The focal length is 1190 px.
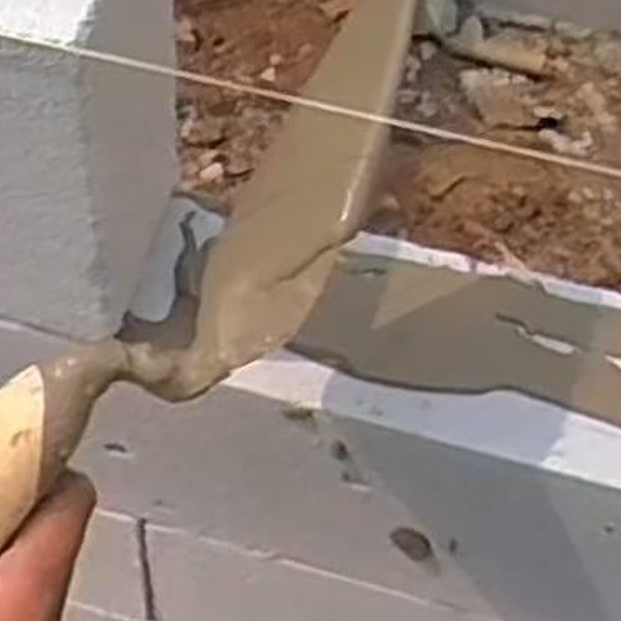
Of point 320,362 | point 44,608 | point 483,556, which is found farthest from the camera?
point 483,556

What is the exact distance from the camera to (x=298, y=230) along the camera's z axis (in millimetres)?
399

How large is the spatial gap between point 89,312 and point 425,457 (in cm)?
16.5

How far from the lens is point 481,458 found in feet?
1.75

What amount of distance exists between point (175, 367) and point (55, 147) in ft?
0.29

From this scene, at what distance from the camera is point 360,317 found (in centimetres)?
55.5

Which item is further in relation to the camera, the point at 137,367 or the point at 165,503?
the point at 165,503

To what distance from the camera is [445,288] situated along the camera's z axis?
566 millimetres

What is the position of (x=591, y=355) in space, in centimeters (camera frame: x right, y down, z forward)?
(12.9, 2.0, 55.9)

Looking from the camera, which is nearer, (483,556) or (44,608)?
(44,608)

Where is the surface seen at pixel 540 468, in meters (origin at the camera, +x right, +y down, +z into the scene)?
(0.099, 0.068, 0.532)

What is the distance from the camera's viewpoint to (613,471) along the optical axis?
1.743ft

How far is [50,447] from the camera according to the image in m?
0.39

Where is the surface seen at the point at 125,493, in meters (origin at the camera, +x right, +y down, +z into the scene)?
(-0.107, 0.105, 0.695)

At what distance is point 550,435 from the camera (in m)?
0.54

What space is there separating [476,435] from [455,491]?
0.05m

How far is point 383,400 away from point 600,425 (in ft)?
0.32

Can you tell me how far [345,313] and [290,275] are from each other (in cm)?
16.4

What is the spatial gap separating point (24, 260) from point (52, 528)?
13.8cm

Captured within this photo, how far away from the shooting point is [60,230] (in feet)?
1.51

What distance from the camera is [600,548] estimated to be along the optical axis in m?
0.58

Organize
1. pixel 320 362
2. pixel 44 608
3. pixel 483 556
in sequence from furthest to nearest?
1. pixel 483 556
2. pixel 320 362
3. pixel 44 608

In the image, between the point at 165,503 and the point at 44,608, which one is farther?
the point at 165,503
